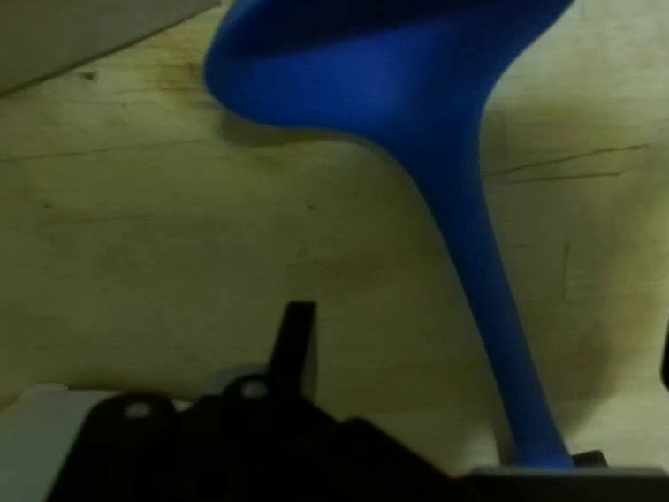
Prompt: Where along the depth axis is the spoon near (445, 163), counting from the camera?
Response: 0.182 metres

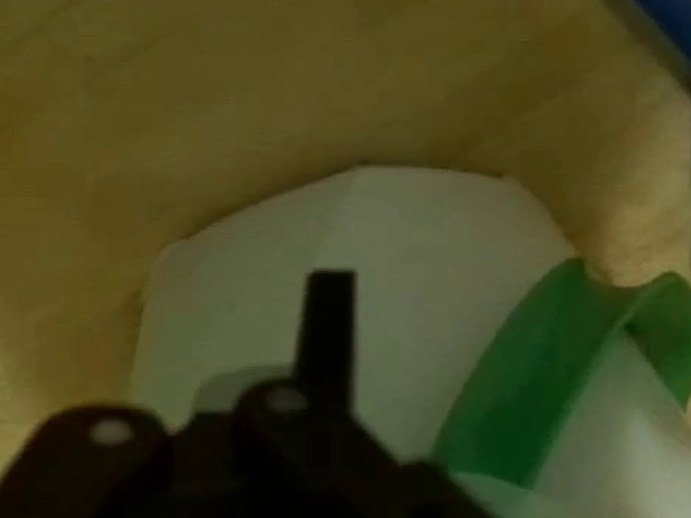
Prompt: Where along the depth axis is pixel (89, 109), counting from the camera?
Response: 0.317 metres

